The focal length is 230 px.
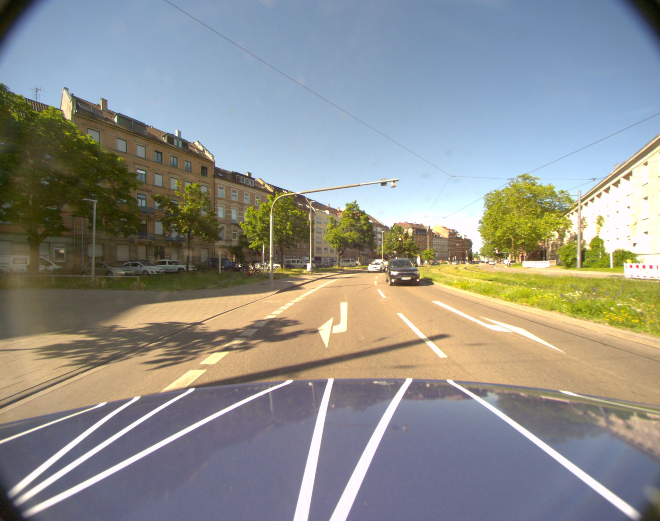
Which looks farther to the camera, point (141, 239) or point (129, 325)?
point (141, 239)

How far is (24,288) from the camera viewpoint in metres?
12.5

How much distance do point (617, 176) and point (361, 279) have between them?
36181 millimetres

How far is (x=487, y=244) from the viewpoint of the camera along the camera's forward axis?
2942 inches

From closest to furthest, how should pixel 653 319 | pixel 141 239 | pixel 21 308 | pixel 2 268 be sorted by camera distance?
pixel 653 319, pixel 21 308, pixel 2 268, pixel 141 239

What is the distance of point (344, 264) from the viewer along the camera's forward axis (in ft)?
170

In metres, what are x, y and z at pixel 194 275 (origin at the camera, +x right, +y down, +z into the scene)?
(-13.30, 1.16, 22.62)

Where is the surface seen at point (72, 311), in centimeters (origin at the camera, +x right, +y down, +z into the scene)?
(-844, 158, 757)

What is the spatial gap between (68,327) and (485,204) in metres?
55.0

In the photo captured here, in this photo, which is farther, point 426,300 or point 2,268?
point 2,268

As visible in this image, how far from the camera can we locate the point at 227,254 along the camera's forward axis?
41.6 meters

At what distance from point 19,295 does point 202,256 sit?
28.7 m

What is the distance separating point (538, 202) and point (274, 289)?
5080 centimetres

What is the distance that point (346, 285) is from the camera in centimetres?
1643

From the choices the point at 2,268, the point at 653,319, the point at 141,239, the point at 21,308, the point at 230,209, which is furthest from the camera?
the point at 230,209

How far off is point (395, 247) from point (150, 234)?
162ft

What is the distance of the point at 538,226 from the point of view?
3906cm

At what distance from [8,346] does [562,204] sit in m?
60.0

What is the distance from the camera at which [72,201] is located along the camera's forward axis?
13.2 m

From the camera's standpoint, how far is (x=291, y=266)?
36646 millimetres

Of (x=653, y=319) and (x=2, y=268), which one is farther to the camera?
(x=2, y=268)

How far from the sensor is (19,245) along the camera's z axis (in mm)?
23360

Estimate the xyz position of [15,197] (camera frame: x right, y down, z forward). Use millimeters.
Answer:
(-15757, -3252, 11554)
